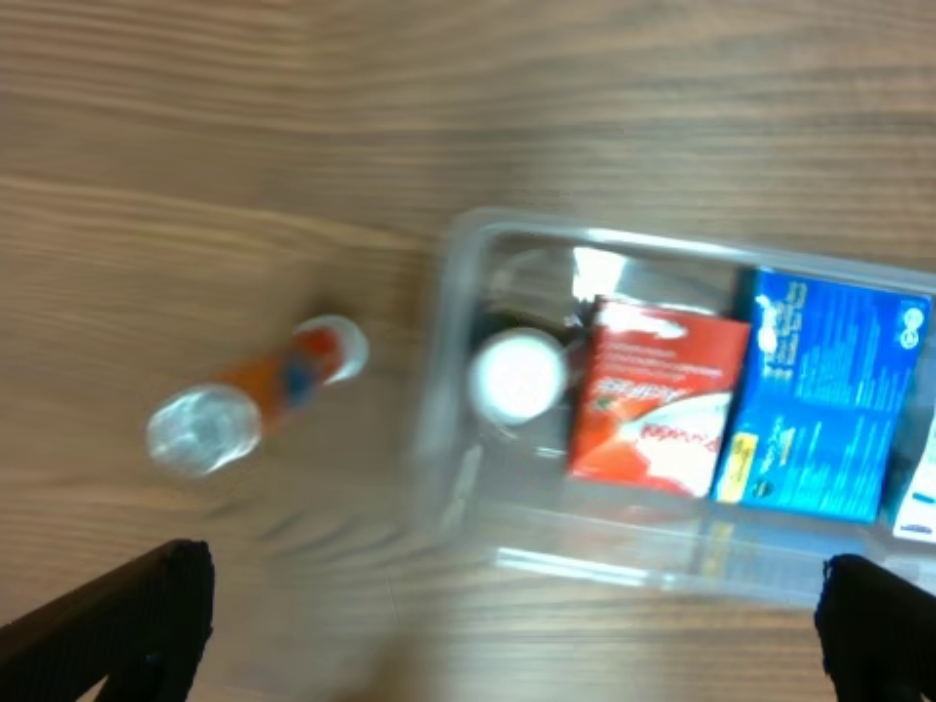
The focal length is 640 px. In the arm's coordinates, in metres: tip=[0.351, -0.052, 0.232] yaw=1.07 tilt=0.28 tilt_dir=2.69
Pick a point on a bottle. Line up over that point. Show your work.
Bottle: at (209, 426)
Going straight down, the gripper lands at: (516, 388)
Offset right in the image ≈ -0.099 m
Offset up in the image ≈ -0.009 m
Image right, in the arm's axes = (cos(yaw), sin(yaw)) = (cos(1.07), sin(1.07)) = (0.480, 0.877)
Image up, in the arm's axes = (-sin(yaw), cos(yaw)) = (-0.877, 0.480)
Move = offset right × image right + offset up × image up = -0.099 × (0.480, 0.877) + (-0.009) × (-0.877, 0.480) = (-0.040, -0.091) m
Target = tip + move = (0.351, -0.052) + (-0.040, -0.091) = (0.311, -0.143) m
Length of the move = √((-0.040)² + (-0.091)²) = 0.099 m
Lined up to begin with (within 0.02 m)? 0.099 ≥ 0.02, so no
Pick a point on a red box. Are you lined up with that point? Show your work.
Red box: at (663, 363)
Going straight down, the gripper lands at: (516, 388)
Offset right in the image ≈ 0.069 m
Offset up in the image ≈ -0.005 m, after correcting for the viewing angle (in raw pixels, the point is above the landing spot)
Image right, in the arm's axes = (cos(yaw), sin(yaw)) = (cos(1.07), sin(1.07)) = (0.480, 0.877)
Image up, in the arm's axes = (-sin(yaw), cos(yaw)) = (-0.877, 0.480)
Move = offset right × image right + offset up × image up = 0.069 × (0.480, 0.877) + (-0.005) × (-0.877, 0.480) = (0.038, 0.058) m
Target = tip + move = (0.351, -0.052) + (0.038, 0.058) = (0.389, 0.006) m
Length of the move = √(0.038² + 0.058²) = 0.069 m
Lined up (within 0.02 m)? 0.069 ≥ 0.02, so no
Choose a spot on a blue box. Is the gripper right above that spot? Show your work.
Blue box: at (837, 332)
Going straight down, the gripper lands at: (516, 388)
Offset right in the image ≈ 0.149 m
Offset up in the image ≈ 0.012 m
Image right, in the arm's axes = (cos(yaw), sin(yaw)) = (cos(1.07), sin(1.07)) = (0.480, 0.877)
Image up, in the arm's axes = (-sin(yaw), cos(yaw)) = (-0.877, 0.480)
Move = offset right × image right + offset up × image up = 0.149 × (0.480, 0.877) + 0.012 × (-0.877, 0.480) = (0.061, 0.136) m
Target = tip + move = (0.351, -0.052) + (0.061, 0.136) = (0.412, 0.084) m
Length of the move = √(0.061² + 0.136²) = 0.149 m
Lined up (within 0.02 m)? 0.149 ≥ 0.02, so no
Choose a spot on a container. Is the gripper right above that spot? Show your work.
Container: at (570, 527)
Going straight down, the gripper lands at: (516, 388)
Offset right in the image ≈ 0.031 m
Offset up in the image ≈ -0.106 m
Image right, in the arm's axes = (cos(yaw), sin(yaw)) = (cos(1.07), sin(1.07)) = (0.480, 0.877)
Image up, in the arm's axes = (-sin(yaw), cos(yaw)) = (-0.877, 0.480)
Move = offset right × image right + offset up × image up = 0.031 × (0.480, 0.877) + (-0.106) × (-0.877, 0.480) = (0.108, -0.024) m
Target = tip + move = (0.351, -0.052) + (0.108, -0.024) = (0.459, -0.076) m
Length of the move = √(0.108² + (-0.024)²) = 0.111 m
Lined up (within 0.02 m)? 0.111 ≥ 0.02, so no
